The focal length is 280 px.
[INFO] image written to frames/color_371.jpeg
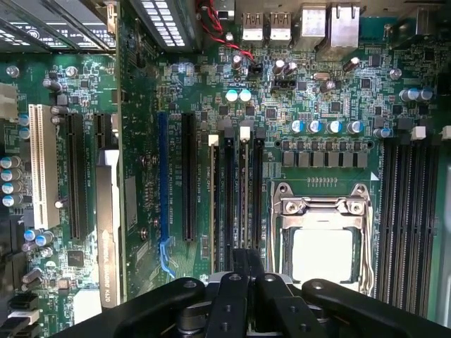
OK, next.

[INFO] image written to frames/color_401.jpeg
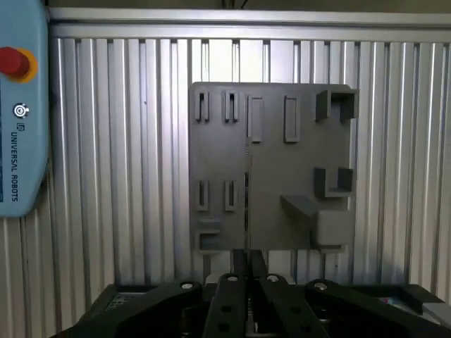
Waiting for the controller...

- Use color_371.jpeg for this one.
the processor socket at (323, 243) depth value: 7.8 inches
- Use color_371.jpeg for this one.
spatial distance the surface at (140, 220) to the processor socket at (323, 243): 5.0 inches
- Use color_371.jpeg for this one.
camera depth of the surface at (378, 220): 8.0 inches
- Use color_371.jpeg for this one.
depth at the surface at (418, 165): 7.7 inches
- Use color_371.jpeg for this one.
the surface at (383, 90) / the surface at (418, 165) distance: 2.4 inches
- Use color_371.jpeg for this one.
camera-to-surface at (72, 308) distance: 8.3 inches
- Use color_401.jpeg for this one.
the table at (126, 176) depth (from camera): 14.1 inches
